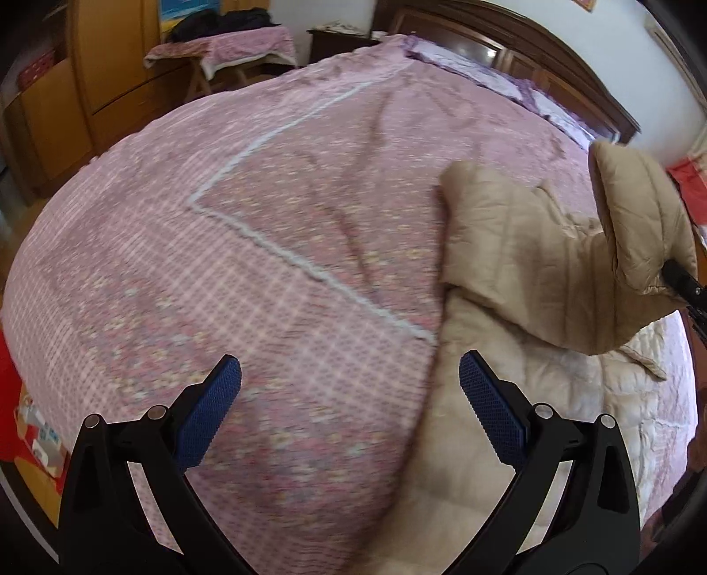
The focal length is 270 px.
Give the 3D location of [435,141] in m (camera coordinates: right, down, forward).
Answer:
(0.134, -0.225, 0.371)

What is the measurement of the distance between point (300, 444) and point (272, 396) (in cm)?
3.0

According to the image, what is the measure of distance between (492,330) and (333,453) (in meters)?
0.13

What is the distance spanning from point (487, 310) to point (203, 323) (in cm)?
19.8

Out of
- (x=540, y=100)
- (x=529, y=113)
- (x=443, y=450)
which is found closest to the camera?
(x=443, y=450)

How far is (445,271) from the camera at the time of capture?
0.20 m

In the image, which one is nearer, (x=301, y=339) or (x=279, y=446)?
(x=279, y=446)

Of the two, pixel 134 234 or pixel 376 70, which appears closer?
pixel 134 234

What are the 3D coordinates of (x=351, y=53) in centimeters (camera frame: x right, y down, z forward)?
(0.1, -90.5, 77.4)

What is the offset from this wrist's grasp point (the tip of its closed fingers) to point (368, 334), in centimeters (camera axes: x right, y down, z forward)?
(1.2, -0.2, 4.0)

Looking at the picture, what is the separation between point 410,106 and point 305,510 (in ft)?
2.04

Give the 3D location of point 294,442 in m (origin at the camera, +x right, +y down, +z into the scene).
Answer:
(-0.030, 0.084, 0.123)

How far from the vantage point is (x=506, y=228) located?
8.41 inches

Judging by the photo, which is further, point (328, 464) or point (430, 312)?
point (430, 312)

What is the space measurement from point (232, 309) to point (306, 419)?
0.280 ft

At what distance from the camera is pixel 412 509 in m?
0.10

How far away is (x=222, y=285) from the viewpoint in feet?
0.57

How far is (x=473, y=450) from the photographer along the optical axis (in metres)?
0.12

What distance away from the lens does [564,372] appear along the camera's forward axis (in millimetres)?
166

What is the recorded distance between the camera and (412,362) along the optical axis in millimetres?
168

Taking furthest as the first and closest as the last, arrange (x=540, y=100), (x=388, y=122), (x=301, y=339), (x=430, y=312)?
(x=540, y=100)
(x=388, y=122)
(x=430, y=312)
(x=301, y=339)

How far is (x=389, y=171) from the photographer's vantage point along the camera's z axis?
0.952ft

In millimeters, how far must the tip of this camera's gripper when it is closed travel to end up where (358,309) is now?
53

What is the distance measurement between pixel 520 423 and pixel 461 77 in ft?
4.46

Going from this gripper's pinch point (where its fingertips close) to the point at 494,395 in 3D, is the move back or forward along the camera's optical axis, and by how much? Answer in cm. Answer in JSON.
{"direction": "back", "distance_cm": 5.4}

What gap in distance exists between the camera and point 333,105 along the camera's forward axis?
0.39 m

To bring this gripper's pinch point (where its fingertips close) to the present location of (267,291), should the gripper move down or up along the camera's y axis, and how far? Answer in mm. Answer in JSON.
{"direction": "up", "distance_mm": 30}
